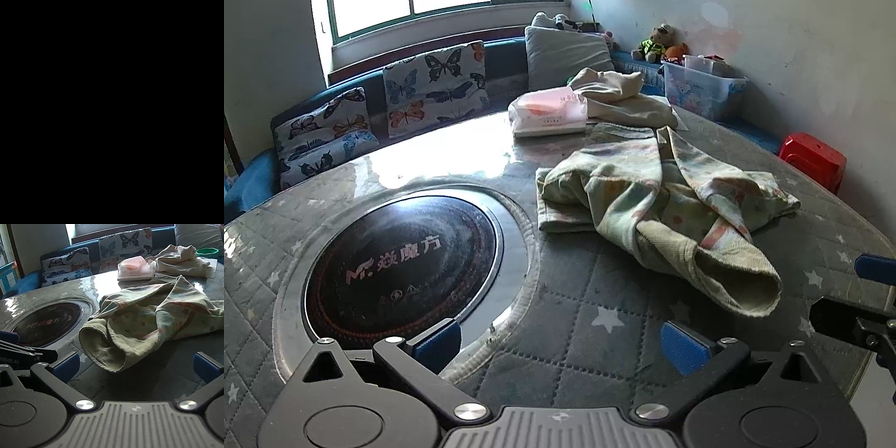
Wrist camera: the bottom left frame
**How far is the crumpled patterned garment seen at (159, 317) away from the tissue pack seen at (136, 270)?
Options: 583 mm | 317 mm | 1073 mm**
317 mm

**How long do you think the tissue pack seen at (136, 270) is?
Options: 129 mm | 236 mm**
129 mm

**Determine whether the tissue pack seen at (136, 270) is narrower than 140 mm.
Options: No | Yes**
Yes

